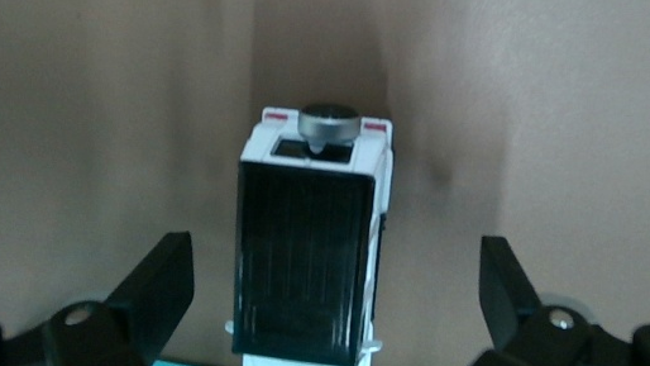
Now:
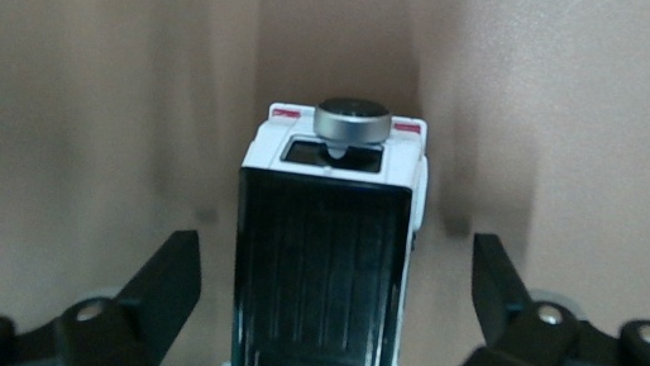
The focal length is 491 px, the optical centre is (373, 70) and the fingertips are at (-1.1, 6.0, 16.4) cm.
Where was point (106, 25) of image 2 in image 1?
[124, 33]
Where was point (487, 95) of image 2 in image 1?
[447, 93]
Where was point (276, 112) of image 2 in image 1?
[267, 115]
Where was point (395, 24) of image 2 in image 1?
[367, 41]
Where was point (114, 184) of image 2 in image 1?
[133, 173]
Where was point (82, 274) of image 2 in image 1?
[107, 253]
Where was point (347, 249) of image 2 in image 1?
[324, 224]
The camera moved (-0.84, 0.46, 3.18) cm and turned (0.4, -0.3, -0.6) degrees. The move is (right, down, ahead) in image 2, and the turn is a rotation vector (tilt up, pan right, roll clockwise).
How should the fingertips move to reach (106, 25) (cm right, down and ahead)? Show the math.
Match in image 1: (124, 33)
Lens distortion: small
Corrected for the turn = (124, 33) rotated by (-0.4, 0.3, 0.6) degrees = (128, 34)
Disparity in x = 128 - 106 = 22 px
Pixels from centre = 128 - 373 = -245 px
Depth = (focal length · move right - pixels from centre · move ahead) / disparity = (491 · (-0.84) - (-245) · 3.18) / 22 = (-412.44 - (-779.1)) / 22 = 366.66 / 22 = 16.7 cm
Right of the camera = (x - centre x) · depth / focal length = (106 - 373) · 16.7 / 491 = -9.1 cm
Down from the camera = (y - centre y) · depth / focal length = (25 - 70) · 16.7 / 491 = -1.5 cm
Offset = (right, down, depth) - fingertips = (-9.1, -1.5, 16.7) - (-1.1, 6.0, 16.4) = (-8.0, -7.5, 0.3) cm
Between the fingers? no
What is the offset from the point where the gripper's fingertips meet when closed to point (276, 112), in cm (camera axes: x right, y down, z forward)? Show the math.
Match in image 1: (267, 115)
Lens distortion: small
Corrected for the turn = (267, 115) rotated by (-0.4, 0.3, 0.6) degrees = (269, 117)
Disparity in x = 269 - 276 = -7 px, too small to triangulate
Estimated depth ≈ 15.1 cm
Right of the camera = (x - centre x) · depth / focal length = (276 - 373) · 15.1 / 491 = -3.0 cm
Down from the camera = (y - centre y) · depth / focal length = (112 - 70) · 15.1 / 491 = 1.3 cm
Offset = (right, down, depth) - fingertips = (-3.0, 1.3, 15.1) - (-1.1, 6.0, 16.4) = (-1.9, -4.7, -1.3) cm
Between the fingers? no
